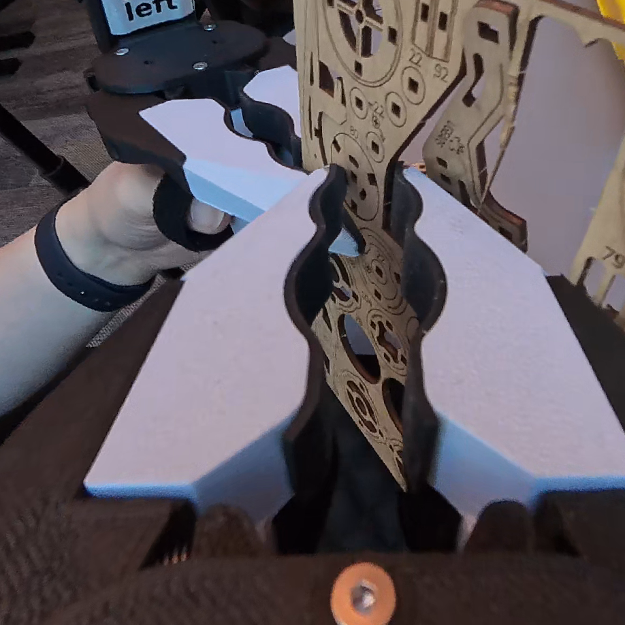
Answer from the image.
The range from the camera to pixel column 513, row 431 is 7.1 centimetres.
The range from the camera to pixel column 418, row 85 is 10.9 centimetres.
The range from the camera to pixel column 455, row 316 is 8.6 centimetres.
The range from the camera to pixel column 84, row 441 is 7.6 centimetres.
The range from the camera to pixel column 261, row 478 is 7.5 centimetres.
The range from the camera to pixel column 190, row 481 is 7.0 centimetres.
